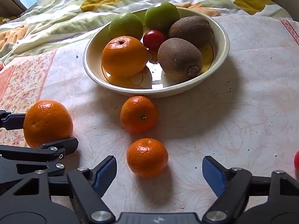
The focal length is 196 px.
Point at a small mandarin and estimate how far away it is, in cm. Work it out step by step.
Location: (147, 158)
Edges: (126, 157), (168, 157)
Size in the image = 168 - 126 = 42 px
Physical size ~ 3.7 cm
Depth = focal length * physical size / size in the image = 196 * 3.7 / 42 = 17.3 cm
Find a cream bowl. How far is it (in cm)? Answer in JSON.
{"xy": [155, 92], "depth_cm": 19.5}
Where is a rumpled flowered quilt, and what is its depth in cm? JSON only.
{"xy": [50, 18], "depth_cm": 82.0}
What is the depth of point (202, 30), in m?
0.241
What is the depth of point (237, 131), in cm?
19.7
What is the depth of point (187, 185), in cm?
17.3
